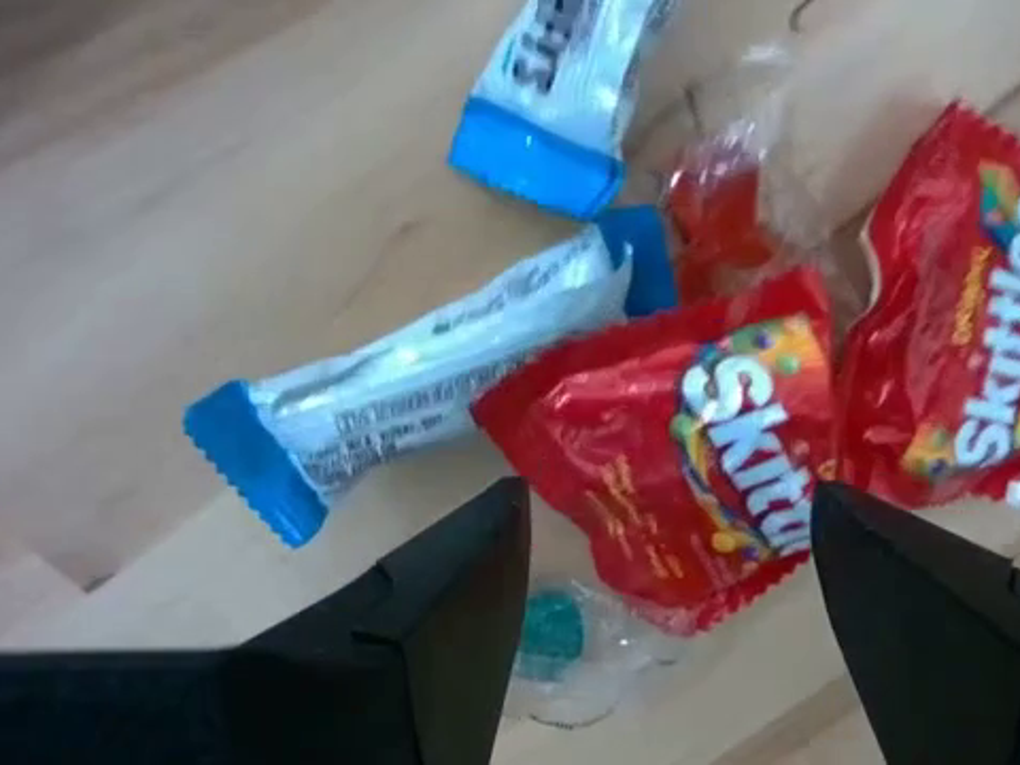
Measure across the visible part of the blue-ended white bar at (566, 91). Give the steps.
Actual span ≈ 2.6 cm
Edges: (485, 67), (633, 111)
Apparent span = sqrt((633 - 485)^2 + (111 - 67)^2) = 154 px
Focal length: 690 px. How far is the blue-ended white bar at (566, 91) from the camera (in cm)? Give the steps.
Depth = focal length * actual span / apparent span = 690 * 2.6 / 154 = 11.6 cm
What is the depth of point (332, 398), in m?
0.119
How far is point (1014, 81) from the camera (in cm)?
13.9
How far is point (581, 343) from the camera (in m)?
0.120
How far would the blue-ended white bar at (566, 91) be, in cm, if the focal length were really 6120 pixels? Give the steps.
Depth = focal length * actual span / apparent span = 6120 * 2.6 / 154 = 103.3 cm
